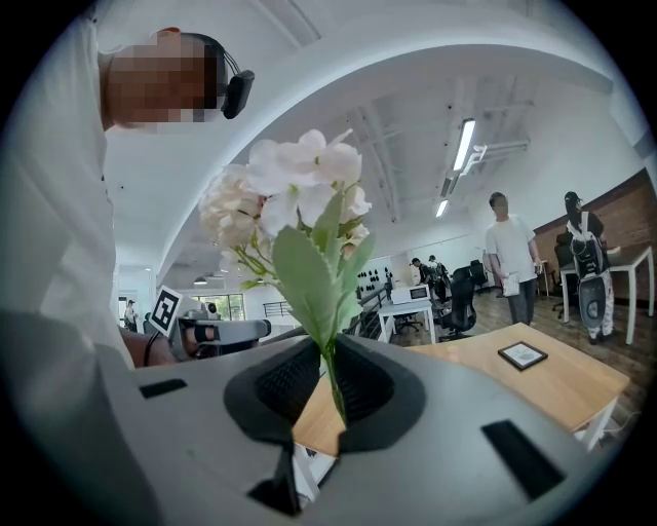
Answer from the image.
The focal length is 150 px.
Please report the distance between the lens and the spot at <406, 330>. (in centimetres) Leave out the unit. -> 299.1
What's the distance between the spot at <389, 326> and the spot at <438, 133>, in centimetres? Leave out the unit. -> 385.0
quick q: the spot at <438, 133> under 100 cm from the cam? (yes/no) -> No.
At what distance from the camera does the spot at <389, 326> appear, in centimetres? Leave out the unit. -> 303.6
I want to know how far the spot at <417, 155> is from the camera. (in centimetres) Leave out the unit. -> 250.2
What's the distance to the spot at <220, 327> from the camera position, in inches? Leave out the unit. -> 7.3
